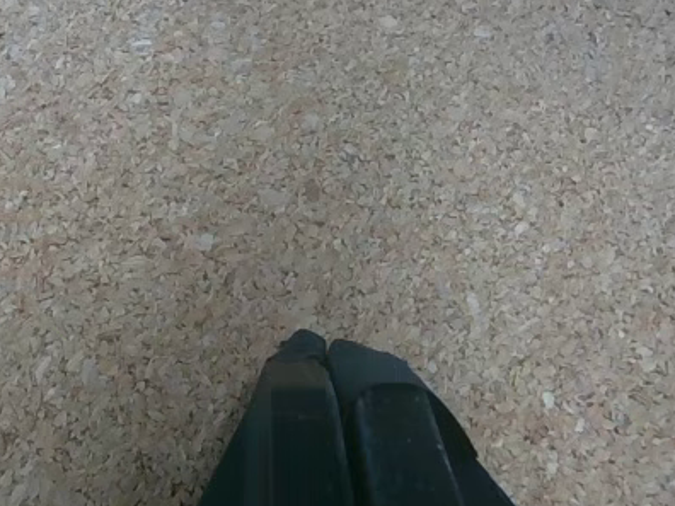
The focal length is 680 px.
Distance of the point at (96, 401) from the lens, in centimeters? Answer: about 10.1 cm
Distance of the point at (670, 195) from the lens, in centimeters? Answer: about 13.5 cm
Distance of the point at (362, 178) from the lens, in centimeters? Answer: about 12.6 cm
